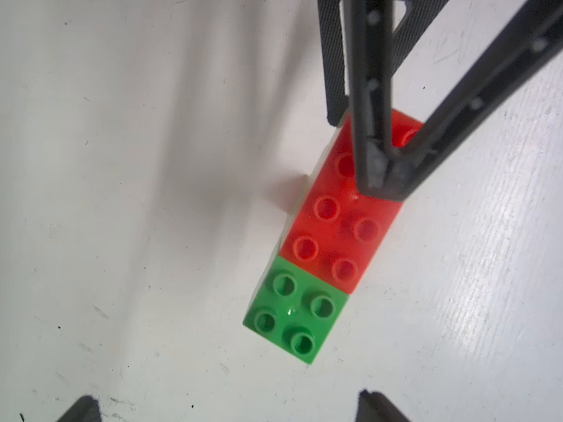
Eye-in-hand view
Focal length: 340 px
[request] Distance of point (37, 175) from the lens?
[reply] The camera is 275 mm from point (37, 175).
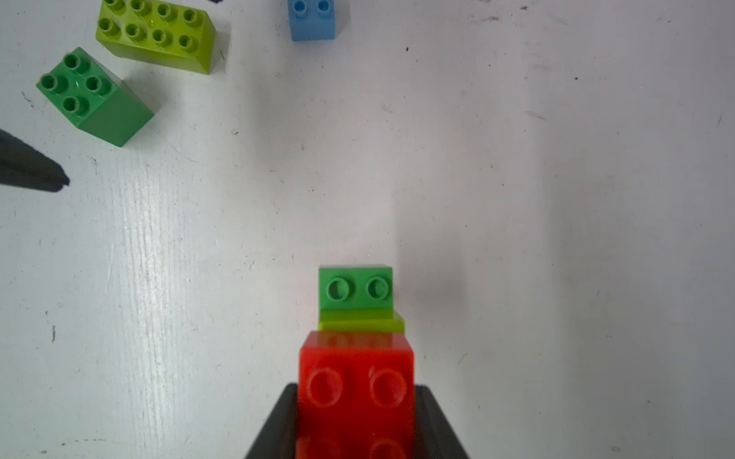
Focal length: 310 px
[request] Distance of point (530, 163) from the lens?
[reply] The camera is 252 mm from point (530, 163).
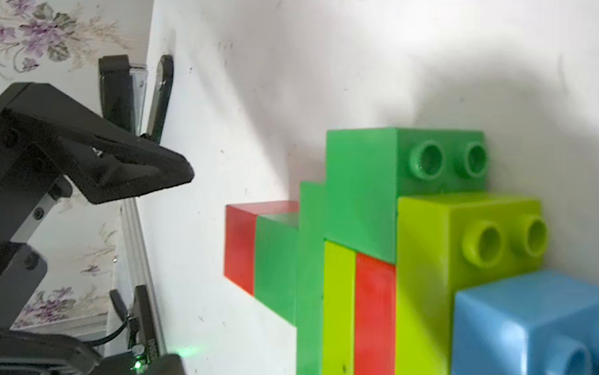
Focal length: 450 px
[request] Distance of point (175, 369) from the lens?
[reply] The camera is 108 mm from point (175, 369).
